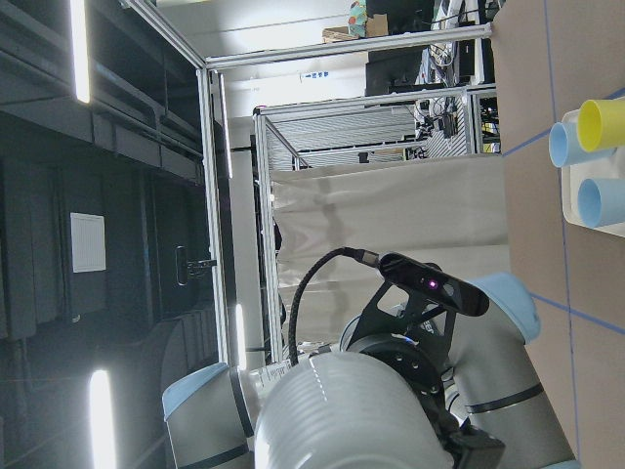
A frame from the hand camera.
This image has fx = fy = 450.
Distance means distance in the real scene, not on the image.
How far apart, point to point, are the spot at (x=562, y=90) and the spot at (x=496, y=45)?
48.5 centimeters

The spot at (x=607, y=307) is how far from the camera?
81.4 centimeters

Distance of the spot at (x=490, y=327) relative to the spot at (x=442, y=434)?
19.0 centimeters

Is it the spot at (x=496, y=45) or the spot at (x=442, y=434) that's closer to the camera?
the spot at (x=442, y=434)

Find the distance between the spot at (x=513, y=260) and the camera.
134.0 centimeters

